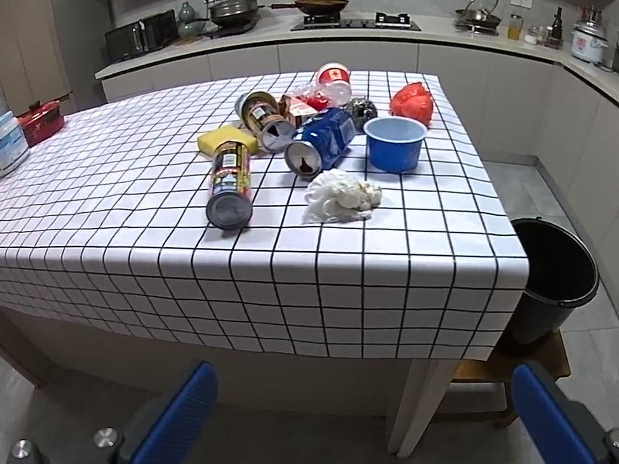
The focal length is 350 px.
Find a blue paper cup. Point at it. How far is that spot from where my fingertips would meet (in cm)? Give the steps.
Where the fingertips would meet: pixel (359, 353), depth ≈ 13.1 cm
Blue paper cup: pixel (391, 129), depth ≈ 46.6 cm
Ahead = object depth - fingertip depth = 46.6 - 13.1 = 33.5 cm
Right of the fingertips ≈ 4.4 cm
Down from the fingertips ≈ -22.1 cm
Straight-line distance = sqrt(ahead^2 + right^2 + down^2) = sqrt(33.5^2 + 4.4^2 + (-22.1)^2) = 40.4 cm
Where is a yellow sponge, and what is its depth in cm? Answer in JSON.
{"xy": [209, 140], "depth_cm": 47.9}
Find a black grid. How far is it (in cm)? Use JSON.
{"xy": [98, 236], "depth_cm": 36.4}
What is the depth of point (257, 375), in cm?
87.6
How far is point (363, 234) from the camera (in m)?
0.36
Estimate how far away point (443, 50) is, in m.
1.60
